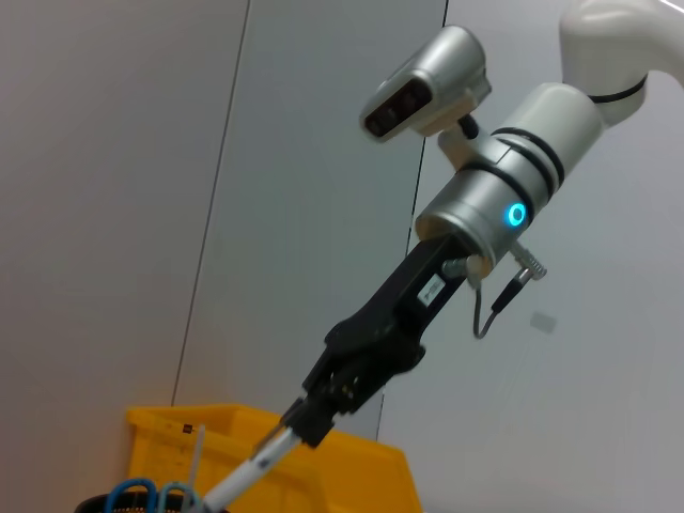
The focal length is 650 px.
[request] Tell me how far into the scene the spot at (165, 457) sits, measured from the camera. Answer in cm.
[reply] 49.9 cm.
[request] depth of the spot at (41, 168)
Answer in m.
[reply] 0.441 m.
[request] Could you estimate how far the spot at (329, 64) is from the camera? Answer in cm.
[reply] 72.5 cm.
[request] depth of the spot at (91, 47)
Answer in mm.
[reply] 467 mm.
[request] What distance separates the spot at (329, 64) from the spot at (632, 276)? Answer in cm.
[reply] 43.7 cm.
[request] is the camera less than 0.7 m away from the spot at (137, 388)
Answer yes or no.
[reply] Yes.
